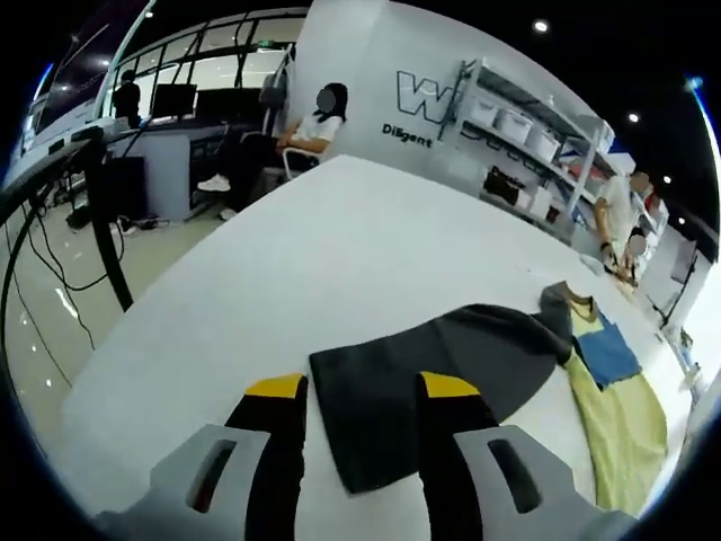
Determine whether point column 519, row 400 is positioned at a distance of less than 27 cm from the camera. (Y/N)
Y.

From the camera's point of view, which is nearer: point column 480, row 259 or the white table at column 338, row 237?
The white table at column 338, row 237.

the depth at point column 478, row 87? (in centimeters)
Approximately 173 cm.

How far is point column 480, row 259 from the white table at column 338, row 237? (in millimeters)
Approximately 222 mm.

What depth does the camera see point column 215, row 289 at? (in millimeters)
Approximately 160 mm.

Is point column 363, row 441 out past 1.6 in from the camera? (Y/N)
Y.

